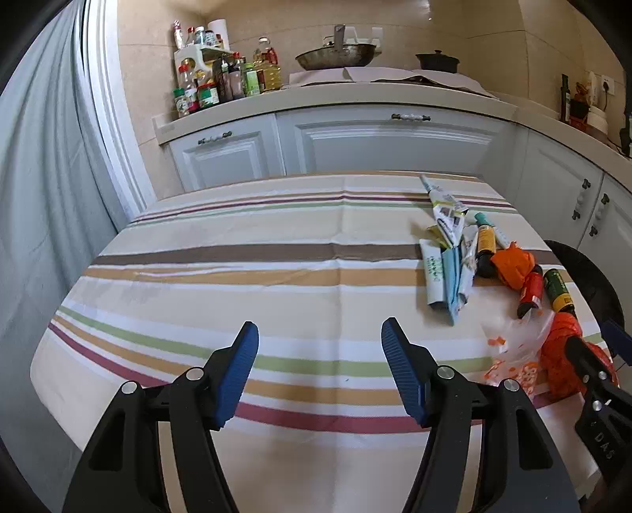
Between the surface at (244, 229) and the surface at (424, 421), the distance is 30 centimeters.
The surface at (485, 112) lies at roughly 50 centimeters from the camera.
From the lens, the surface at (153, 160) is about 60 centimeters away.
